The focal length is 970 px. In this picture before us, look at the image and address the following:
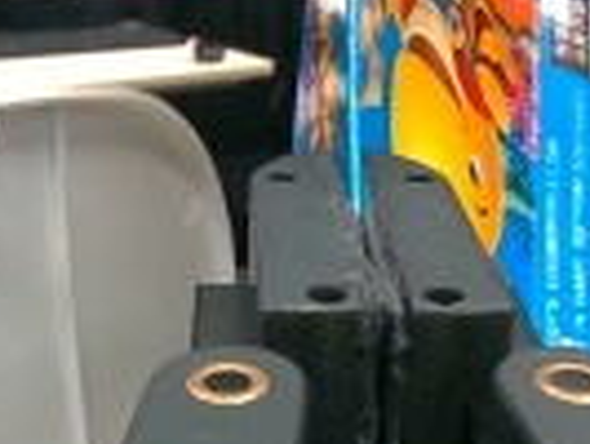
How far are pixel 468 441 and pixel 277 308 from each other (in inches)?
0.84

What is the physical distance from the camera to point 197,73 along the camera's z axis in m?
1.82

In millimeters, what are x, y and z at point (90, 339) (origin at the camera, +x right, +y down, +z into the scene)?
(-41, 23, 190)

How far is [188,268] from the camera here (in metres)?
0.21

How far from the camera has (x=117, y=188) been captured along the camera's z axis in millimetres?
188

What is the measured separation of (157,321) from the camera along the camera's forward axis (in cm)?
20.8

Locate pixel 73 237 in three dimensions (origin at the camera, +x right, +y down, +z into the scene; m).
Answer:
(-0.042, 0.003, 0.180)

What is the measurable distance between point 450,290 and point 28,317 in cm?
10.5

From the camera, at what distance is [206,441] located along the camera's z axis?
0.228ft

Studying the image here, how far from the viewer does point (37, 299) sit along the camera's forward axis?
0.572 ft

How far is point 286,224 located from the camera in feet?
0.34

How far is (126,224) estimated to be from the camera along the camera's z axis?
7.56 inches

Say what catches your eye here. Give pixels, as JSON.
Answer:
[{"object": "bag", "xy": [445, 15]}]
